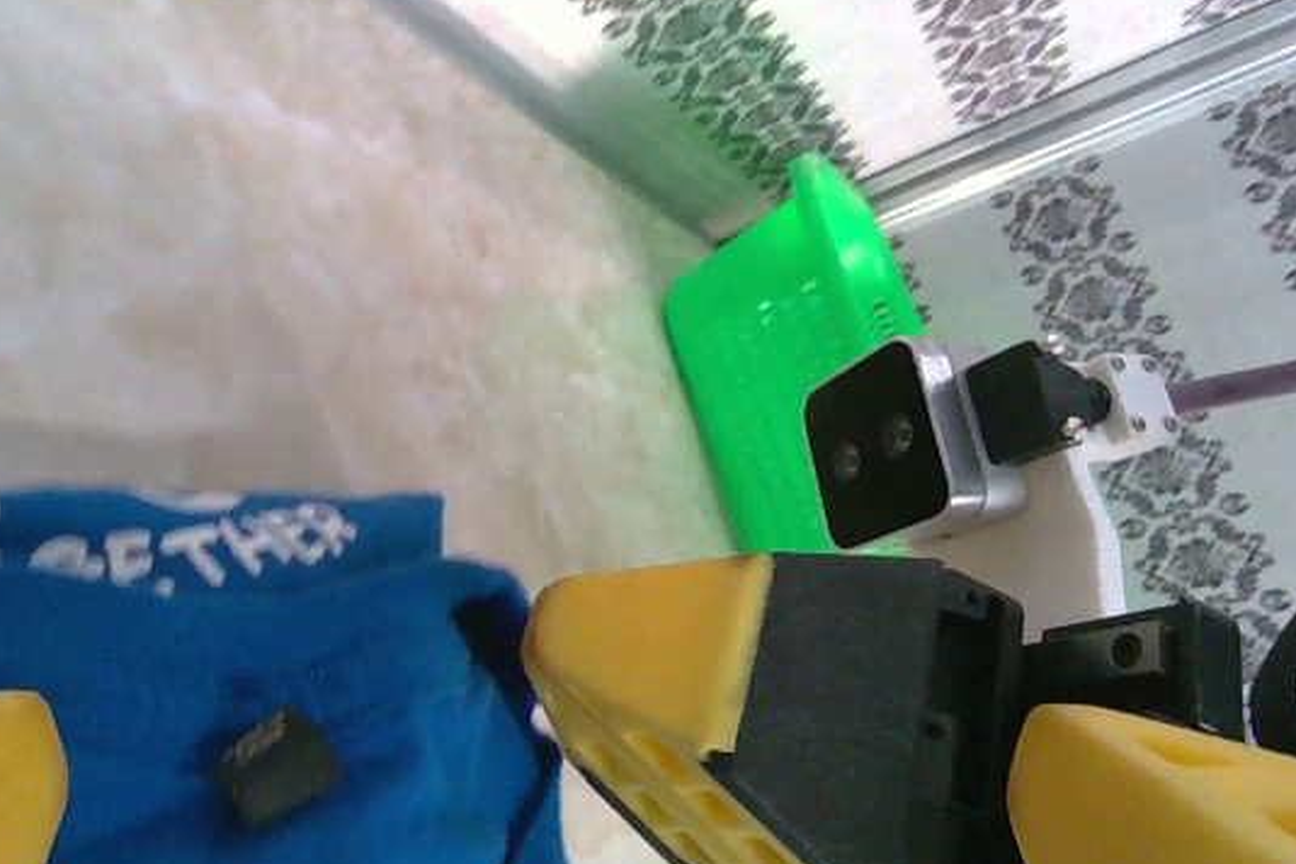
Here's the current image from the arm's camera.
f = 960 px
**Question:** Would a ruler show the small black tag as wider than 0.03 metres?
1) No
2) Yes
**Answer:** 1

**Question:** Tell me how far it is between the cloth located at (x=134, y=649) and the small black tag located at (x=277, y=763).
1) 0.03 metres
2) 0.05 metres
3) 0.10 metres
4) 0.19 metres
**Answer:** 1

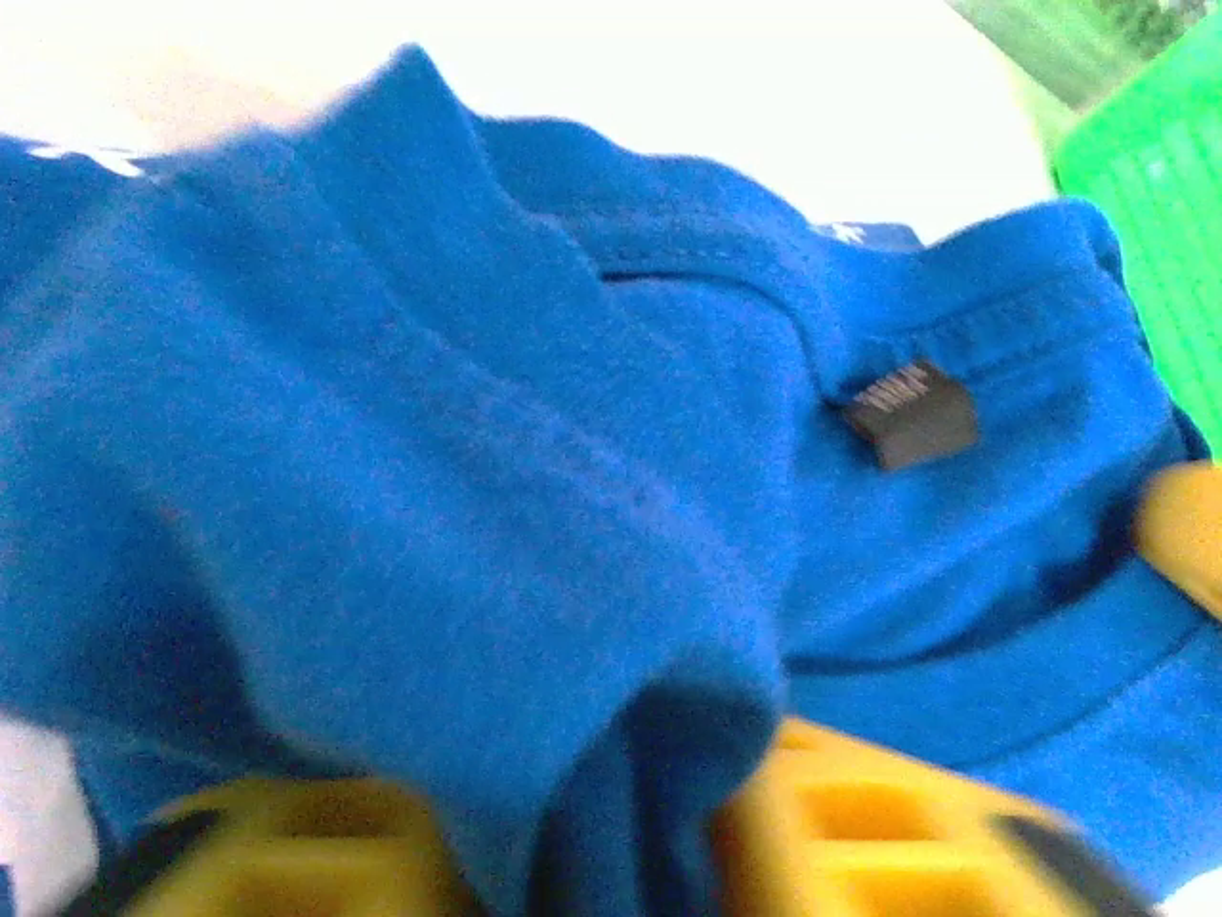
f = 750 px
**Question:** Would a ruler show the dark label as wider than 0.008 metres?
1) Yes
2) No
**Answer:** 1

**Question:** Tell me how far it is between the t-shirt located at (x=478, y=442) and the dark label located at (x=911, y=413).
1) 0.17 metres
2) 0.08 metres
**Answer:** 2

